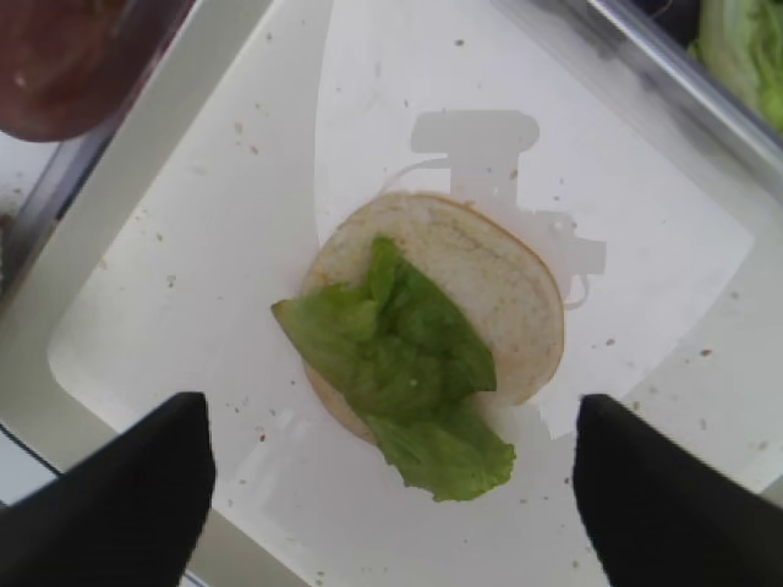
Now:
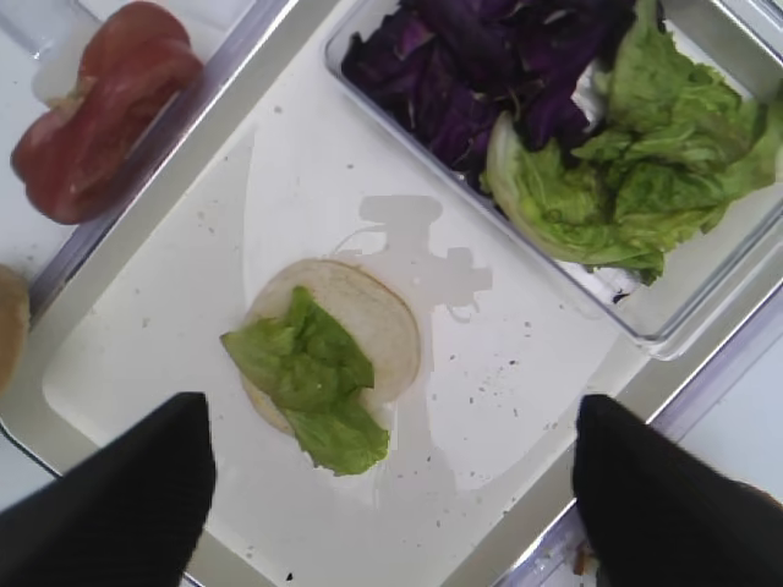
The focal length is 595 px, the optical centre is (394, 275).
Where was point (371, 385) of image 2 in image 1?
[492, 386]
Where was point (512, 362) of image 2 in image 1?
[704, 352]
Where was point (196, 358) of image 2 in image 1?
[241, 331]
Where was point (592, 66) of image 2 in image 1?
out of view
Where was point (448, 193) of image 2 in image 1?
[621, 84]
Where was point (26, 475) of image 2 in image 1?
[41, 468]
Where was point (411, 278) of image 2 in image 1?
[553, 221]
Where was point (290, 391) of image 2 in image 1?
[372, 390]
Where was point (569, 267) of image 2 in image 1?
out of view
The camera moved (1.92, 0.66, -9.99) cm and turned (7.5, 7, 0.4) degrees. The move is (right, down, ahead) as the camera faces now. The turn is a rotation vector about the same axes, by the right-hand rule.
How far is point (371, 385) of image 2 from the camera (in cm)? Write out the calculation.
In image 1: (492, 386)
Lens distortion: small
With the camera's turn undone = (492, 386) rotated by (-7.5, -7, -0.4) degrees = (421, 467)
Disparity in y = 467 - 385 = 82 px
Pixels from centre = 467 - 275 = 192 px
Depth = (focal length * move down - pixels from centre * move ahead) / disparity = (595 * 0.66 - 192 * (-9.99)) / 82 = (392.7 - (-1918.08)) / 82 = 2310.78 / 82 = 28.2 cm
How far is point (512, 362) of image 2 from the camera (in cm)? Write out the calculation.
In image 1: (704, 352)
Lens distortion: small
With the camera's turn undone = (704, 352) rotated by (-7.5, -7, -0.4) degrees = (624, 425)
Disparity in x = 624 - 512 = 112 px
Pixels from centre = 624 - 394 = 230 px
Depth = (focal length * move right - pixels from centre * move ahead) / disparity = (595 * 1.92 - 230 * (-9.99)) / 112 = (1142.4 - (-2297.7)) / 112 = 3440.1 / 112 = 30.7 cm
